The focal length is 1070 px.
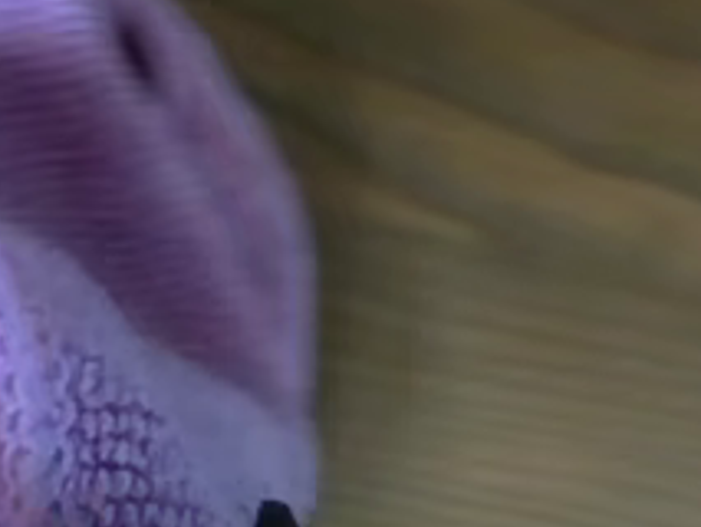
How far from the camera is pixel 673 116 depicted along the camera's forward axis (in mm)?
224

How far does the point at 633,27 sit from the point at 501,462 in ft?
0.296

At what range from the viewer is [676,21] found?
22.3cm

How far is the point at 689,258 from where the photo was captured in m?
0.227

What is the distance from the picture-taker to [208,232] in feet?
0.566

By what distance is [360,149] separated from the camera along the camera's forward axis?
0.207 m

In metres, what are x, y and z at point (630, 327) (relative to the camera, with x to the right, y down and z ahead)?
(0.055, 0.012, 0.225)

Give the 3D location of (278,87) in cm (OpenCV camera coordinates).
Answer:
(-1.4, -3.4, 20.2)

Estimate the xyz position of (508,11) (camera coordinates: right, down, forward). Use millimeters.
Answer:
(30, -50, 213)

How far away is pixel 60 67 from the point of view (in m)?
0.158

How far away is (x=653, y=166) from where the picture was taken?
0.734ft

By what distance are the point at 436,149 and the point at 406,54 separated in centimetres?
1.9

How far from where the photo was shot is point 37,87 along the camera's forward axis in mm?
156

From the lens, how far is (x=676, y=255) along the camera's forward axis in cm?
22.6

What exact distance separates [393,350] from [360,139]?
4.1 centimetres
